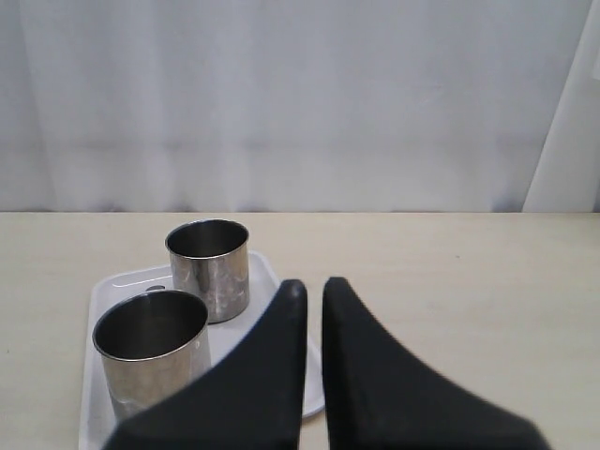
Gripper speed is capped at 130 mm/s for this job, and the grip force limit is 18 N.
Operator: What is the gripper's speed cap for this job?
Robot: 130 mm/s
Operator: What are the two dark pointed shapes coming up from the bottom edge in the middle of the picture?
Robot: The gripper's fingers
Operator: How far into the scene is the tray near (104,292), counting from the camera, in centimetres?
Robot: 51.3 cm
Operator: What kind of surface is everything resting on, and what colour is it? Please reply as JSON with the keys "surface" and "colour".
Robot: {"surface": "table", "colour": "light beige"}
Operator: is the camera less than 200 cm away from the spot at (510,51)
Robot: yep
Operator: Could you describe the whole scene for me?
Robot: Two shiny metal cups stand on a white tray on the left side of a pale tabletop, one nearer the camera than the other. A whitish curtain or panel hangs behind the table, and the right side of the table is bare. Two dark gripper fingers reach in from the bottom of the view.
